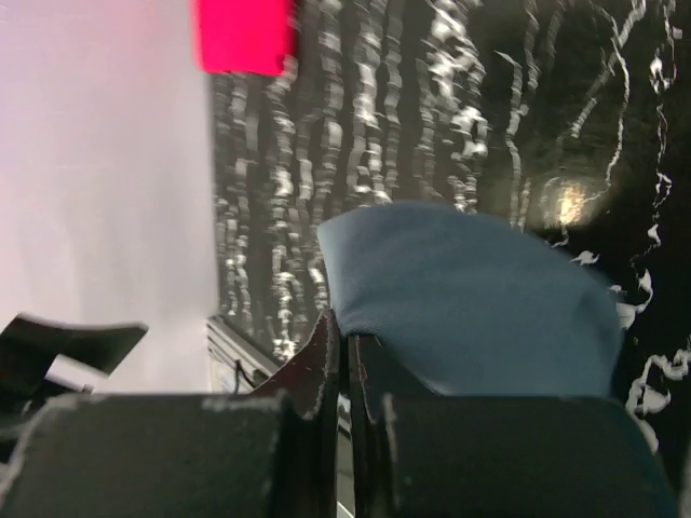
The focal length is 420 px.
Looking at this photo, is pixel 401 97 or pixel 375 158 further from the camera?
pixel 375 158

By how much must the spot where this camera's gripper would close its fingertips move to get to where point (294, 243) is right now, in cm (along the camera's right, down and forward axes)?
(-7.7, -4.8, 45.4)

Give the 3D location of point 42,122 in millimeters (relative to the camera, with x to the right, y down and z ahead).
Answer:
(-462, -213, 629)

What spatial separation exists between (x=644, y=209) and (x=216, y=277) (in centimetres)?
72.3

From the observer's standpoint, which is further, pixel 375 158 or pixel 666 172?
pixel 375 158

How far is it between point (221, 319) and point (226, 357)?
79 millimetres

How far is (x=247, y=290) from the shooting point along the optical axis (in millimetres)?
740

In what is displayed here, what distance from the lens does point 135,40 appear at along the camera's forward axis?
67.5cm

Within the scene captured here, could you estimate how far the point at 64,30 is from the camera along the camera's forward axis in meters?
0.616

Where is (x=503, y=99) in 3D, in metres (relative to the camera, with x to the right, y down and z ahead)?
(0.124, -0.132, 0.339)

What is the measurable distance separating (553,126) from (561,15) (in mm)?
76

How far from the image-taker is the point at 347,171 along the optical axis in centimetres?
49.4

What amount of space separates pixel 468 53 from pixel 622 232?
0.191 meters

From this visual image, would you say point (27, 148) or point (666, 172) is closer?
point (666, 172)

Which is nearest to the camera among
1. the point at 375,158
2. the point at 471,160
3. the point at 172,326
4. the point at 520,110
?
the point at 520,110

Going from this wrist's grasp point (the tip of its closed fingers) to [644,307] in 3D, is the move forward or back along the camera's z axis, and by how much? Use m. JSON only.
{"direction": "forward", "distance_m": 0.141}

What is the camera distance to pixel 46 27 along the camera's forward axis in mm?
602

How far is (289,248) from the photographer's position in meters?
0.616

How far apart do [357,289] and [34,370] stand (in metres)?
0.394

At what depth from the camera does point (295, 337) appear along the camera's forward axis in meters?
0.649

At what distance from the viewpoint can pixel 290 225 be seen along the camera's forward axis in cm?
60.2

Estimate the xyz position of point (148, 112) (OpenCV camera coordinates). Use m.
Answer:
(-0.344, -0.258, 0.716)

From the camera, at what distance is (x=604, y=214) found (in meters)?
0.299

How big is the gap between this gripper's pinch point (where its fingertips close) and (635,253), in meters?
0.244

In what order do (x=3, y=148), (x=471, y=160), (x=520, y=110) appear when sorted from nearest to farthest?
(x=520, y=110)
(x=471, y=160)
(x=3, y=148)

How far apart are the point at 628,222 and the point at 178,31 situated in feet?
2.419

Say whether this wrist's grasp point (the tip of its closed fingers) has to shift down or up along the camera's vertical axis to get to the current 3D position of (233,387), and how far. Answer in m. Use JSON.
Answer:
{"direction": "down", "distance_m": 0.236}
